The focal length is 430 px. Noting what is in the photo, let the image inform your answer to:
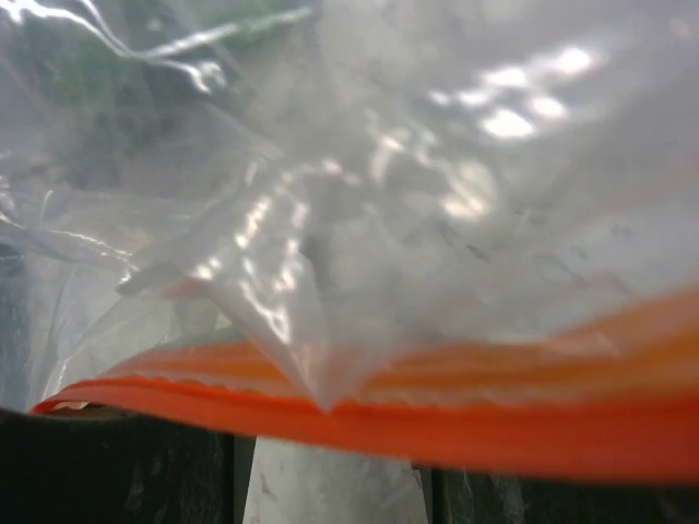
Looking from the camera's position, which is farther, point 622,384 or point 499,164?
point 499,164

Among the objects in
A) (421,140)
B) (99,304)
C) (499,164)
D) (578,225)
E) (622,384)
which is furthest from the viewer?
(99,304)

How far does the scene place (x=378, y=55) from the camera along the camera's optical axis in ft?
0.681

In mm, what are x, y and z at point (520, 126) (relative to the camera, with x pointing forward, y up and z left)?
(156, 50, -62)

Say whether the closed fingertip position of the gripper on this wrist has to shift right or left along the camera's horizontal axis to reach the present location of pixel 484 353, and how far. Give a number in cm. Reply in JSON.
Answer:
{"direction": "right", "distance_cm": 4.9}

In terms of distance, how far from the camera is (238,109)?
26.2cm

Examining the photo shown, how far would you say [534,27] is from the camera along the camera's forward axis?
0.544 ft

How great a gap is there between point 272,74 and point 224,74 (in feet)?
0.149

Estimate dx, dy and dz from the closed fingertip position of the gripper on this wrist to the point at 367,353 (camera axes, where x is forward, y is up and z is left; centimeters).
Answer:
(0.7, -1.4, -1.3)

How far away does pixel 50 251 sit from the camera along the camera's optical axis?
0.336 m

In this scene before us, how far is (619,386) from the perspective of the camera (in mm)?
114

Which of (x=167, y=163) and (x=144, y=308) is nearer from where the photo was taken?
(x=144, y=308)

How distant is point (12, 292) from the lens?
342 millimetres

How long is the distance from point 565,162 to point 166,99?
0.270 meters

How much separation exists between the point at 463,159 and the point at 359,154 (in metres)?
0.050

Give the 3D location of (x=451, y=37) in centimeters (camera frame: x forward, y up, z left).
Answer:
(18.6, 9.9, -4.4)

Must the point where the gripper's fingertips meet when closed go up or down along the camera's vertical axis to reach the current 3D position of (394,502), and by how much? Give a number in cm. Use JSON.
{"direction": "down", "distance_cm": 5.9}

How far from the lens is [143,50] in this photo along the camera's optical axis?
32.1 cm

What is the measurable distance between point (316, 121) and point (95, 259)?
0.623 feet

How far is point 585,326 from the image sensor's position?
12.5cm

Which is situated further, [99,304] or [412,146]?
[99,304]

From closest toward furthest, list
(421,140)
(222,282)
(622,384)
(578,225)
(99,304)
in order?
(622,384), (578,225), (421,140), (222,282), (99,304)

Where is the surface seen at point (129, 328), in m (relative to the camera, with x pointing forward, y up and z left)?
(0.247, -0.037, 0.128)

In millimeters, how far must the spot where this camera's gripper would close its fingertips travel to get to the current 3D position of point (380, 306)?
23

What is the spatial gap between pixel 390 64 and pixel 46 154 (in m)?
0.335

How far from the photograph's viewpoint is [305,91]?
229 millimetres

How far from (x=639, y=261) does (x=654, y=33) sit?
8.0 centimetres
